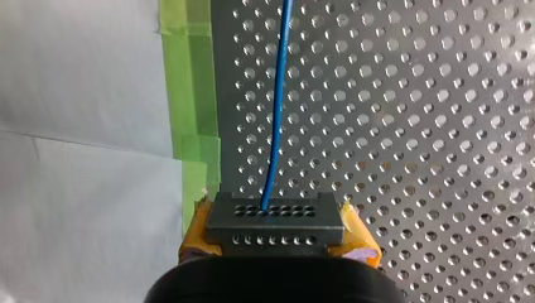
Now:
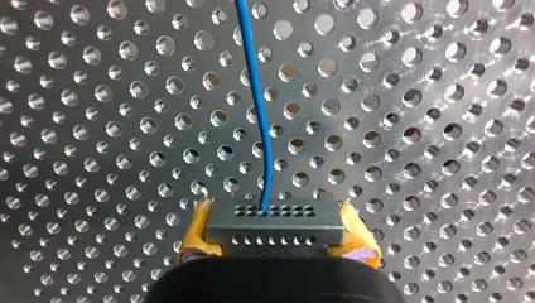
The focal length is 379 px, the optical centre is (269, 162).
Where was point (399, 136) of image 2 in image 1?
[521, 289]
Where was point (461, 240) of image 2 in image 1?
out of view
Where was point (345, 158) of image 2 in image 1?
[482, 295]
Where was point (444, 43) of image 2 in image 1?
out of view
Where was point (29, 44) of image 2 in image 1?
[301, 194]
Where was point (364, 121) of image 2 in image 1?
[499, 276]
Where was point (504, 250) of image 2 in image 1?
out of view
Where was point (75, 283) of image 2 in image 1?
out of view
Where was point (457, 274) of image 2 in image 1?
out of view
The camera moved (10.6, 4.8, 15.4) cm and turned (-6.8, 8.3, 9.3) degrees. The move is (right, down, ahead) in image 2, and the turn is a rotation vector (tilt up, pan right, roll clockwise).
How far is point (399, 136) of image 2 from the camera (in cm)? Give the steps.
Same point in image 1: (521, 289)
Lens distortion: small
Without the rotation = (521, 289) rotated by (6.8, -8.3, -9.3) degrees = (455, 199)
Shift in y = 199 - 136 = 63 px
Pixels from centre = 199 - 162 = 37 px
Depth = (focal length * move down - pixels from centre * move ahead) / shift = (379 * 4.8 - 37 * 15.4) / 63 = (1819.2 - 569.8) / 63 = 1249.4 / 63 = 19.8 cm
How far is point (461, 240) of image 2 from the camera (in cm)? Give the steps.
Same point in image 1: out of view, so can't triangulate
Depth by eye: about 22.1 cm
